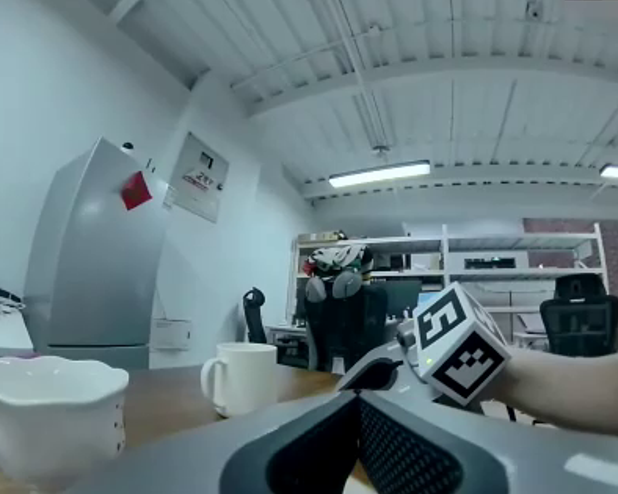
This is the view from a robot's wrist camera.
Q1. Estimate depth: the mug at <240, 378>. Report lengths in m. A rough figure will do. Just the number.
A1. 0.3

Q2. What's the 3D distance pixel <214, 94> to the mug at <240, 378> in m? A rough figure will do. Just the number.
A2. 2.3

Q3. how far away is pixel <474, 118> from the camera in this shot
Report lengths in m. A rough figure will do. Just the number.
A3. 1.9

Q4. From pixel <474, 118>, how far is pixel <267, 116> in m? A rough figure will do. Just the number.
A4. 2.0

Q5. Work out how far pixel <214, 94> is from the camera's viewpoint. Report lengths in m. A rough figure will do. Just the number.
A5. 1.9

Q6. how far apart pixel <262, 251> and pixel <487, 170>
Report lengths in m. A rough figure will do. Just the number.
A6. 2.9

Q7. pixel <487, 170> vs pixel <375, 316>, which is further away
A7. pixel <487, 170>

Q8. What's the distance from my viewpoint to pixel <262, 251> in m? A rough figure will do. Just the number.
A8. 2.6

